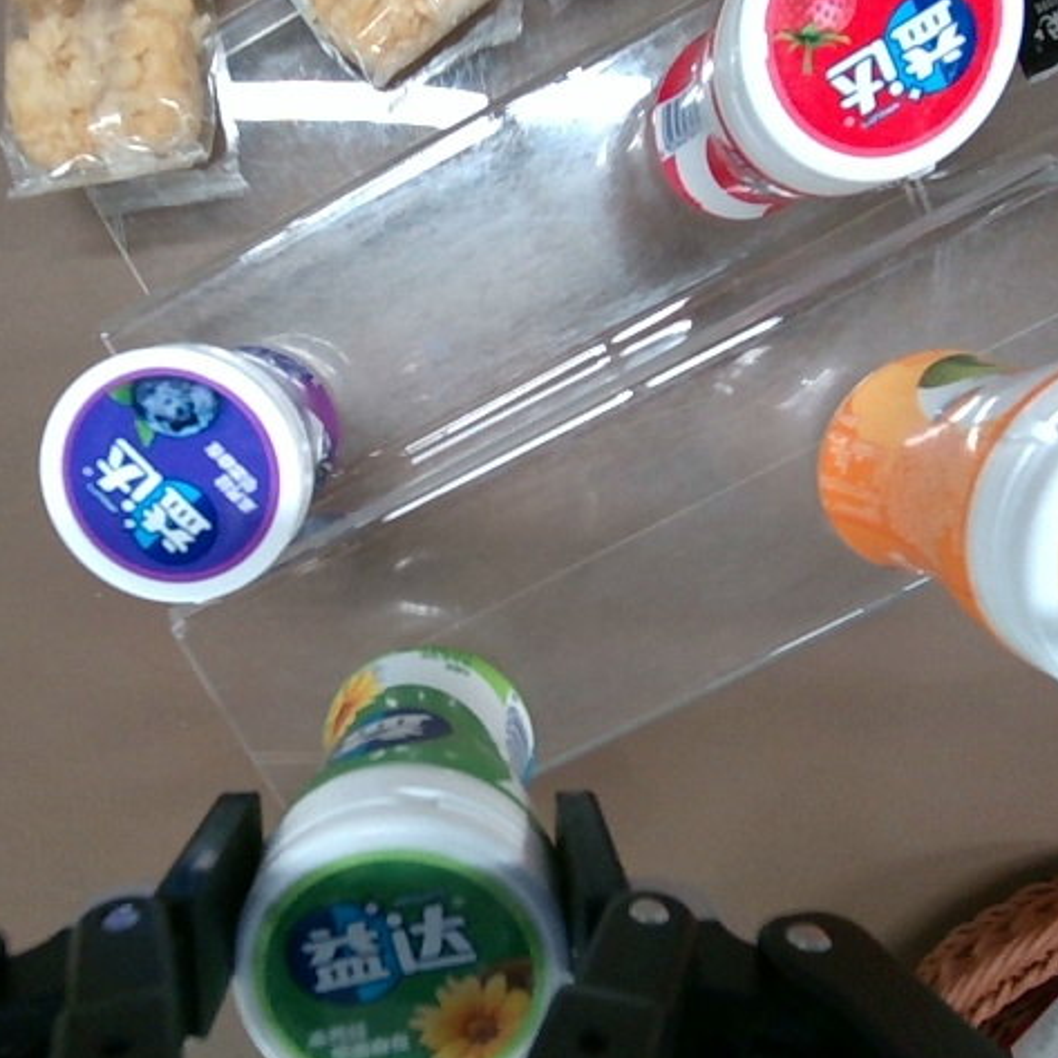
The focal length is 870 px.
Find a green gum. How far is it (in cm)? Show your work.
Location: (401, 931)
Opposite edges: (265, 857), (549, 857)
Apparent size = 549 - 265 = 284 px
Actual size ≈ 4.4 cm
Distance = focal length × actual size / apparent size = 870 × 4.4 / 284 = 13.5 cm
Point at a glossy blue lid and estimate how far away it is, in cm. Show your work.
Location: (180, 473)
Opposite edges: (39, 473), (316, 473)
Apparent size = 316 - 39 = 277 px
Actual size ≈ 5.7 cm
Distance = focal length × actual size / apparent size = 870 × 5.7 / 277 = 17.9 cm
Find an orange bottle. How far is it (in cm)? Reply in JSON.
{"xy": [1018, 529], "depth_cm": 12.4}
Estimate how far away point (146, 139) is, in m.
0.270
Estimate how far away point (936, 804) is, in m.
0.382
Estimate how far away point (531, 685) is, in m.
0.215
